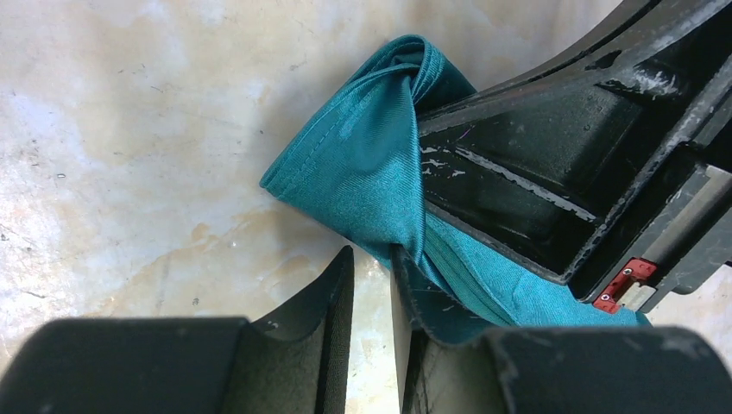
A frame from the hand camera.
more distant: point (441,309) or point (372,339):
Point (372,339).
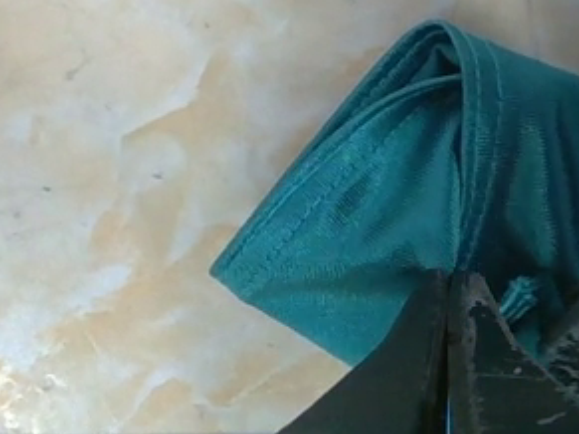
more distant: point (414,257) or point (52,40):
Point (52,40).
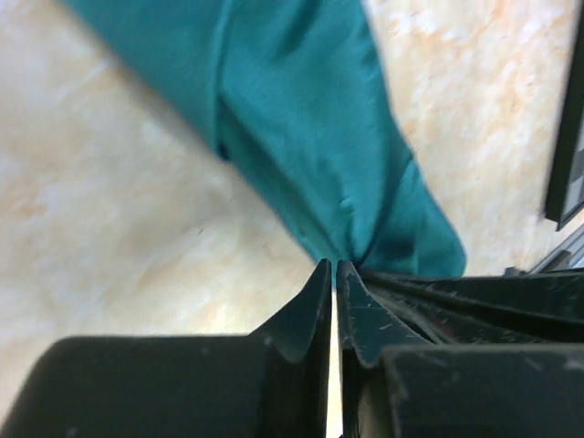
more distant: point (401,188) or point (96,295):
Point (401,188).
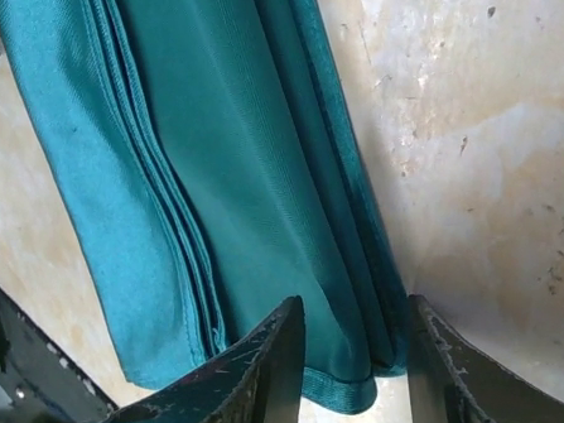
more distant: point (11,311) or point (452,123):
Point (11,311).
